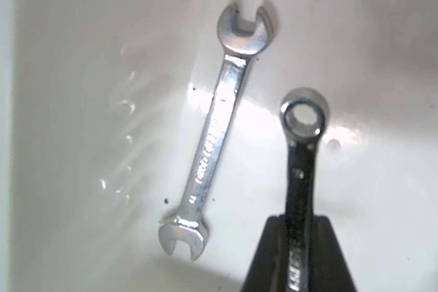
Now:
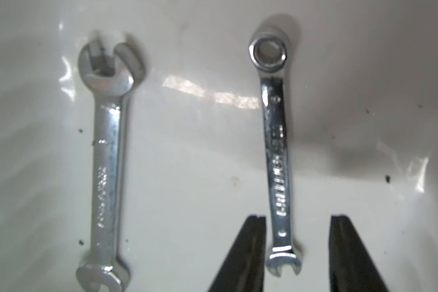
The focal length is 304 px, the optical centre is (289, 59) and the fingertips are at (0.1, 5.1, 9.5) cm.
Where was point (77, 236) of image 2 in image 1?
[166, 194]
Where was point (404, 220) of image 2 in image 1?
out of view
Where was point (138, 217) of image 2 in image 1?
[230, 176]
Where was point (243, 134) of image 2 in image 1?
[351, 100]
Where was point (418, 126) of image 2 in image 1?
out of view
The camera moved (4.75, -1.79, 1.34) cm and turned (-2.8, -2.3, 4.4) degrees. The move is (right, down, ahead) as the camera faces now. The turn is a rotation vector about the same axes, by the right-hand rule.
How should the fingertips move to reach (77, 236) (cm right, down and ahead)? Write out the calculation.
In image 1: (166, 194)
Lens distortion: small
With the camera's turn undone = (166, 194) rotated by (2.8, 2.3, -4.4) degrees = (192, 183)
Shift in x = 192 − 77 = 115 px
Pixels from centre = 192 − 289 = -97 px
Depth = (focal length × move right − pixels from centre × move ahead) ÷ shift = (304 × 4.75 − (-97) × 1.34) ÷ 115 = (1444 − (-129.98)) ÷ 115 = 1573.98 ÷ 115 = 13.7 cm
Right of the camera ≈ -9.6 cm
Down from the camera ≈ 7.4 cm
From the fingertips = (right, down, depth) − fingertips = (-9.6, 7.4, 13.7) − (0.1, 5.1, 9.5) = (-9.7, 2.3, 4.2) cm
Between the fingers? no
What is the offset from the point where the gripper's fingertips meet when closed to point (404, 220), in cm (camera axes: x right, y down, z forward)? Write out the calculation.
In image 1: out of view, so can't triangulate
Estimated depth ≈ 12.0 cm
Right of the camera ≈ 4.5 cm
Down from the camera ≈ 5.9 cm
From the fingertips = (right, down, depth) − fingertips = (4.5, 5.9, 12.0) − (0.1, 5.1, 9.5) = (4.4, 0.8, 2.5) cm
Between the fingers? no
